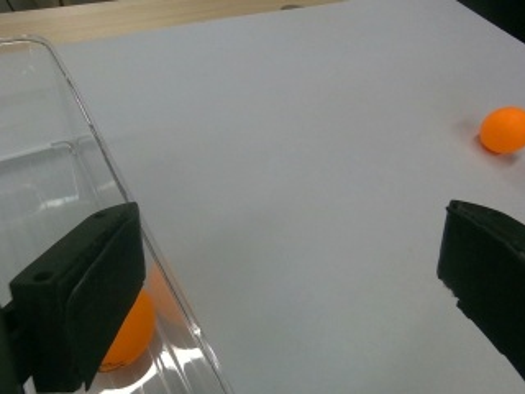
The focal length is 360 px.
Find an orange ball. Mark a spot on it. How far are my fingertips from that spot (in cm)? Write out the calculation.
Where the fingertips would meet: at (288, 217), depth ≈ 11.2 cm
Orange ball: at (507, 130), depth ≈ 29.7 cm
Ahead = object depth - fingertip depth = 29.7 - 11.2 = 18.5 cm
Right of the fingertips ≈ 20.3 cm
Down from the fingertips ≈ -6.2 cm
Straight-line distance = sqrt(ahead^2 + right^2 + down^2) = sqrt(18.5^2 + 20.3^2 + (-6.2)^2) = 28.2 cm
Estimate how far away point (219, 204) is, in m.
0.23
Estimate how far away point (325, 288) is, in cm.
21.2
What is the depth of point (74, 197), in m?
0.22
